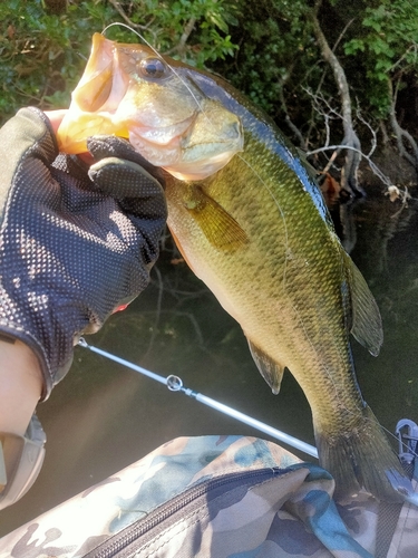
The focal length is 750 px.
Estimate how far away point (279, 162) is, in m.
0.461
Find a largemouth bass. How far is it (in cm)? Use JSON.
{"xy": [252, 239], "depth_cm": 46.6}
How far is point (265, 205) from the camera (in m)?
0.463
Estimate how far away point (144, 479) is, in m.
0.454
